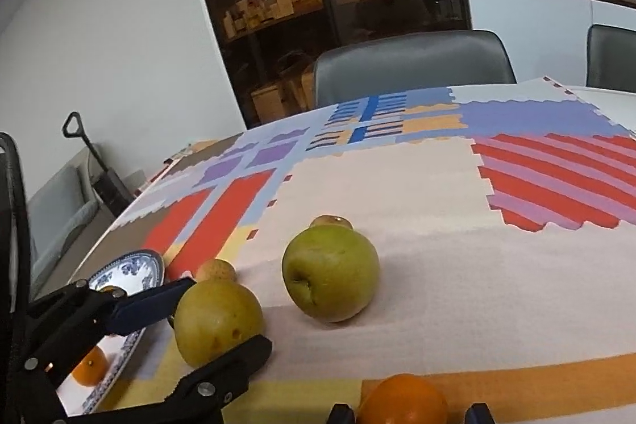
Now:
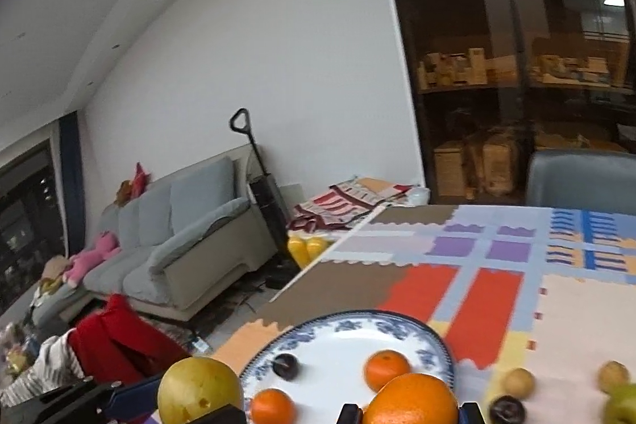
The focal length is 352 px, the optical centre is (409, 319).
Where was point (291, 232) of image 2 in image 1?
hidden
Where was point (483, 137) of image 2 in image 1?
[301, 67]
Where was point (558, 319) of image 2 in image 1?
[294, 198]
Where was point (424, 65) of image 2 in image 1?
[230, 14]
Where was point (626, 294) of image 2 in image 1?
[391, 151]
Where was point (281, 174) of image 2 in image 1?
[121, 165]
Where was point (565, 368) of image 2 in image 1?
[282, 246]
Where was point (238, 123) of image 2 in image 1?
[70, 128]
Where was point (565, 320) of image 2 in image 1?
[302, 197]
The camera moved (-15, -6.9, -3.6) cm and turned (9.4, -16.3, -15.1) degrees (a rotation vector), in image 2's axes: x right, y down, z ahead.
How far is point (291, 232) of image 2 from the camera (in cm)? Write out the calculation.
Match in image 1: hidden, so can't triangulate
Depth by eye ≈ 143.4 cm
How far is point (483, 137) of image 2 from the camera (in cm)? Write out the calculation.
Match in image 1: (301, 67)
Lens distortion: too large to triangulate
Depth by eye ≈ 122.2 cm
